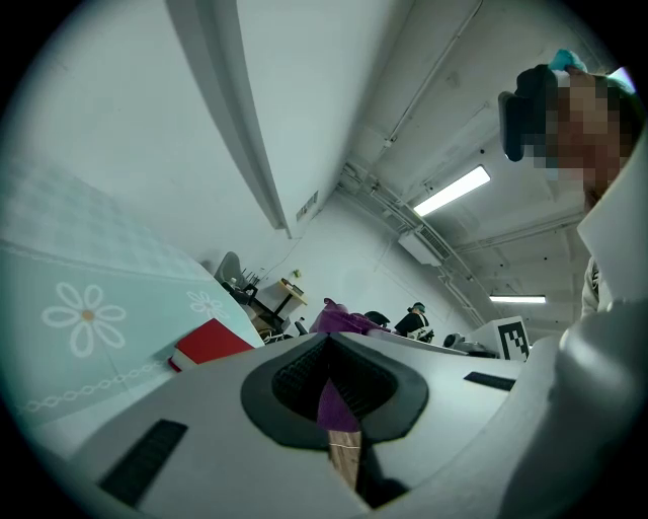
- Is the cloth near x=344, y=318 more than 0.09 meters from where the picture was taken? Return a boolean.
- true
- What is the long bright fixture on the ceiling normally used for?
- Lighting the room
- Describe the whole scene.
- A wide-angle view from a white device looks up into a large room with white walls and a pale ceiling with pipes and bright lights. On the left is a light green surface with white flower patterns and a red, box-shaped object on it. A person with a blurred face is at the upper right, and desks, chairs and purple material can be seen further back.
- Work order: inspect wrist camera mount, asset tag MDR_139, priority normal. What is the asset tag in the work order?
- The asset tag is MDR_139.
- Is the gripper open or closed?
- It isn't clear from this photo whether the gripper is open or closed.
